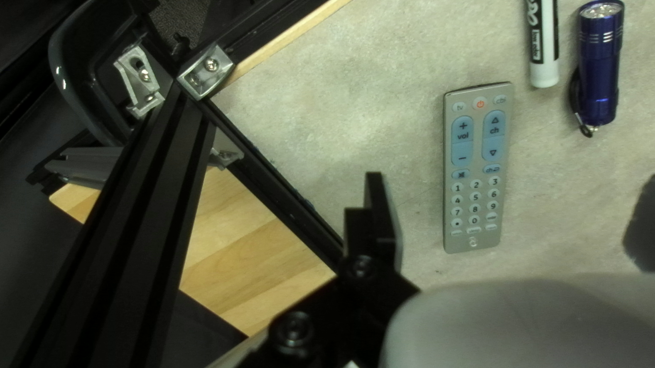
Q: Suppose a caption reads 'the blue flashlight appears on the right side of the remote'. Is the caption in error?
A: No
Q: Reading this image like a line of Arabic text, which would you reach first, the blue flashlight or the remote?
A: The blue flashlight
